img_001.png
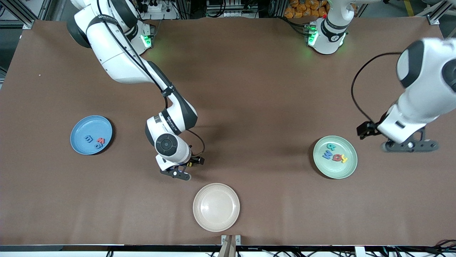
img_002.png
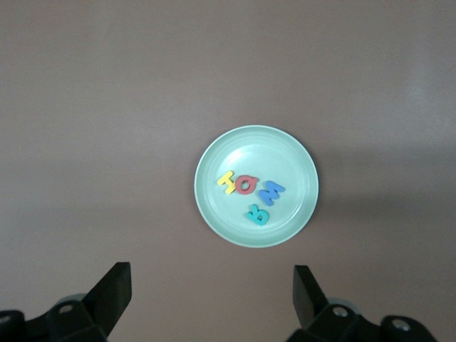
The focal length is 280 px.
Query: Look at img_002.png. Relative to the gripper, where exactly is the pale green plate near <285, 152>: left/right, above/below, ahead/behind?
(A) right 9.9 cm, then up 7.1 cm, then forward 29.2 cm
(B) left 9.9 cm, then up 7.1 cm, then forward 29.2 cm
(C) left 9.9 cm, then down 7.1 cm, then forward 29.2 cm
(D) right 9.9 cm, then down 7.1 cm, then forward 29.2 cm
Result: (A)
